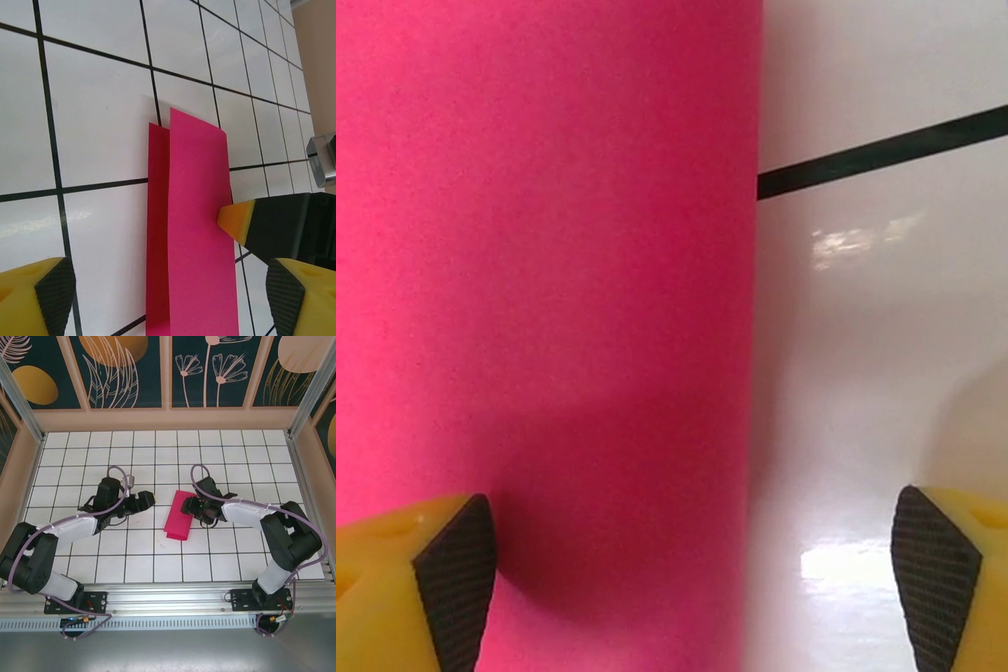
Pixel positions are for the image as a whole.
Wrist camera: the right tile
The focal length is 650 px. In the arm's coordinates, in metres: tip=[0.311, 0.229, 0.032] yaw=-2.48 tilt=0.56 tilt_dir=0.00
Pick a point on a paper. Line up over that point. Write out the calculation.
Paper: pixel (516, 212)
Going straight down, the gripper lands at: (693, 524)
Offset right in the picture ≈ -0.021 m
Offset up in the picture ≈ 0.044 m
Picture right, in the arm's axes = (cos(yaw), sin(yaw)) = (cos(-2.48), sin(-2.48)) = (-0.789, -0.614)
Picture up, in the arm's axes = (-sin(yaw), cos(yaw)) = (0.614, -0.789)
Move = offset right × picture right + offset up × picture up = -0.021 × (-0.789, -0.614) + 0.044 × (0.614, -0.789) = (0.044, -0.022) m
Target = tip + move = (0.311, 0.229) + (0.044, -0.022) = (0.355, 0.207) m
Length of the move = √(0.044² + (-0.022)²) = 0.049 m
Lined up before the move (within 0.02 m)? 0.049 ≥ 0.02, so no
